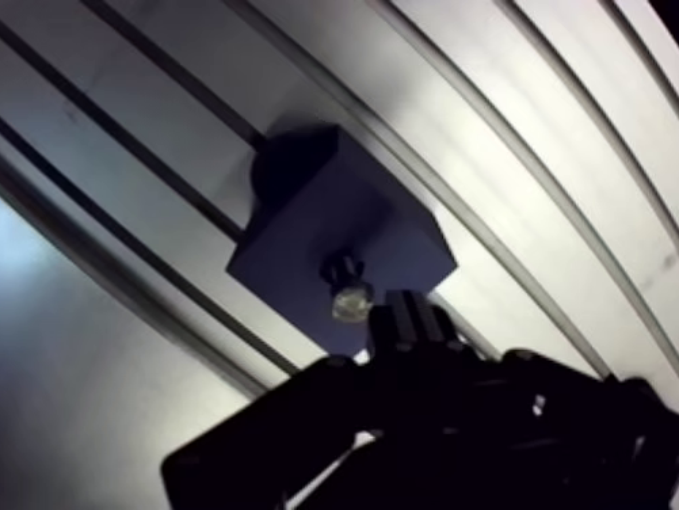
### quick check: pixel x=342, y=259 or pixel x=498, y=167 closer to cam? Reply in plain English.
Pixel x=342, y=259 is nearer the lens.

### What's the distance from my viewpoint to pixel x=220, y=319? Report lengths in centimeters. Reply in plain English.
It's about 32.6 cm away.

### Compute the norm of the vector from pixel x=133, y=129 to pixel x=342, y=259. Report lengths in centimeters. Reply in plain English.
They're about 14.5 cm apart.

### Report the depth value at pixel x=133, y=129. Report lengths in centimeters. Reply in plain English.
The depth is 27.2 cm.

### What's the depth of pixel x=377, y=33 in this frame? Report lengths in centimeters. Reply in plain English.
It's 25.3 cm away.

